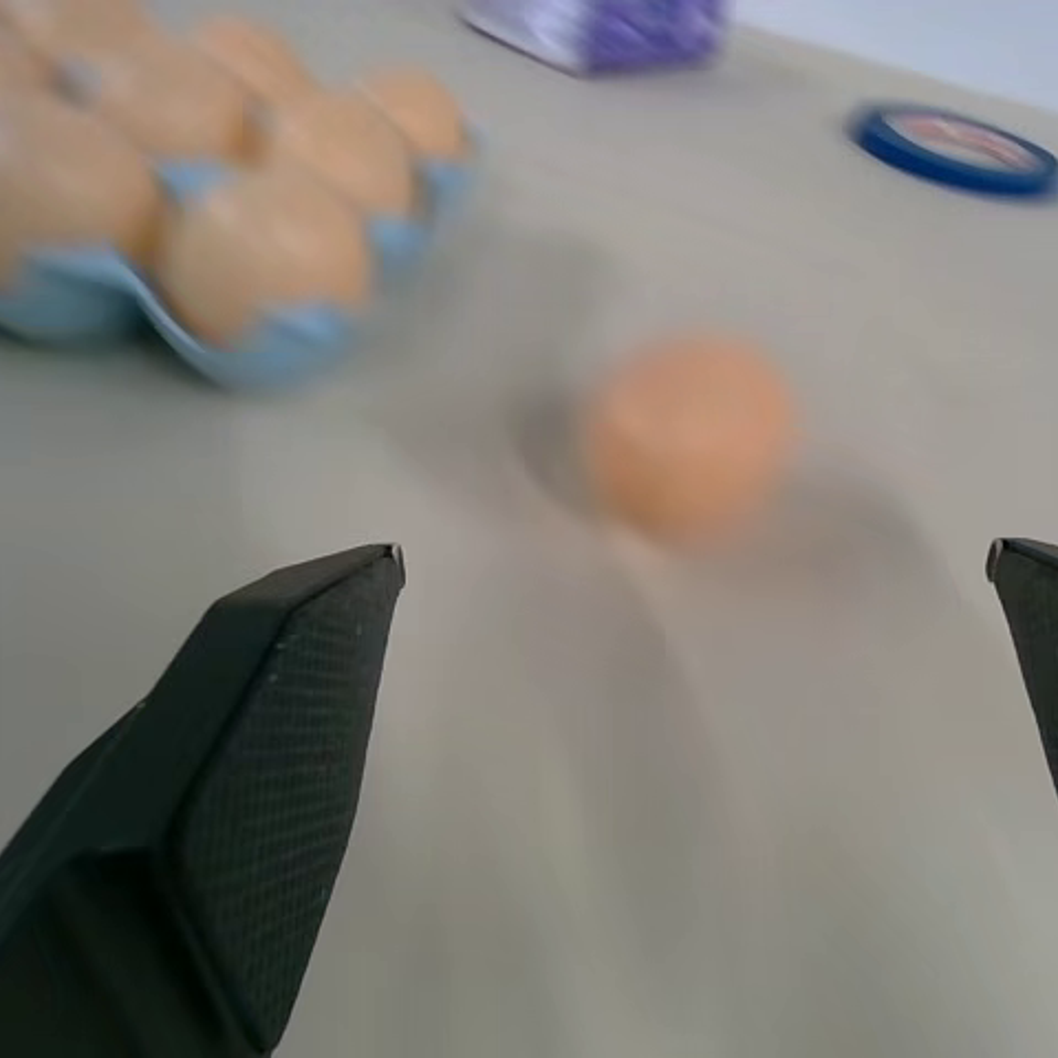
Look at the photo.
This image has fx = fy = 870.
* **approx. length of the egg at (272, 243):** 4.4 cm
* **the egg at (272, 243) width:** 2.9 cm
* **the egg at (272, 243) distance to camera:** 17.8 cm
